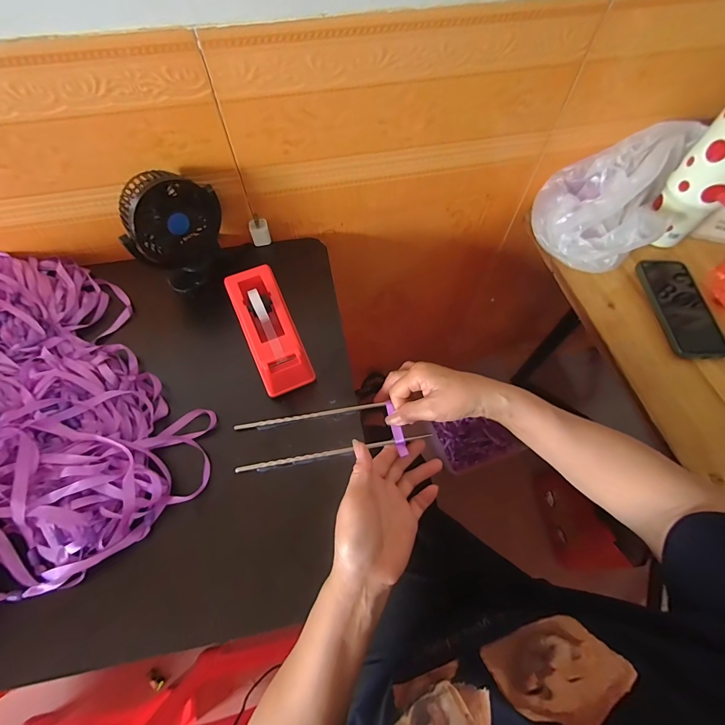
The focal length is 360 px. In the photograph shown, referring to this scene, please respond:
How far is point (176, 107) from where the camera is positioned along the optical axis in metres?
0.41

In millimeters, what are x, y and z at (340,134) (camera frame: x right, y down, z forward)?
(-29, -297, 473)

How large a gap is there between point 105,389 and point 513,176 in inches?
25.85

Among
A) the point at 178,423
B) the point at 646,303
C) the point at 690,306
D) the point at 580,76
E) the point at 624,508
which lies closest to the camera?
the point at 624,508

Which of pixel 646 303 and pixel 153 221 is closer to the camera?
pixel 153 221

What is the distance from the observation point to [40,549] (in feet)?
1.16

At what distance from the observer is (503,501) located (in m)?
1.04

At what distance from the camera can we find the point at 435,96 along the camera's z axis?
464mm

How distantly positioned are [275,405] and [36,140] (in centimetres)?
40.0

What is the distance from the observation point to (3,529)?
14.07 inches

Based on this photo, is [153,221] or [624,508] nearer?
[624,508]

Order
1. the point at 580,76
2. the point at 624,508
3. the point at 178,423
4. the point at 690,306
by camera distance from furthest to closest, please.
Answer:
the point at 690,306
the point at 580,76
the point at 178,423
the point at 624,508

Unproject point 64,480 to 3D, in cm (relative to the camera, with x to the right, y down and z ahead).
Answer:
(-29.3, 11.6, 35.7)

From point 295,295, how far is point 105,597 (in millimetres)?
430

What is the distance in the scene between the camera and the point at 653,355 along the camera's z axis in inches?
19.56

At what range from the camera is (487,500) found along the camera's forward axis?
1047 mm

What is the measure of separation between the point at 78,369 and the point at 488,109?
61.3 cm

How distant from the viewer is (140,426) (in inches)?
16.21

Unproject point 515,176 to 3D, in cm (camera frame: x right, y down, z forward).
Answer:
(25.1, -30.5, 59.5)

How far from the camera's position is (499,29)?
41.0 cm

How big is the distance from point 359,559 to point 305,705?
0.387 feet

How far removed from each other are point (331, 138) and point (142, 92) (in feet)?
0.70

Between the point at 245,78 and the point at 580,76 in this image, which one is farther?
the point at 580,76
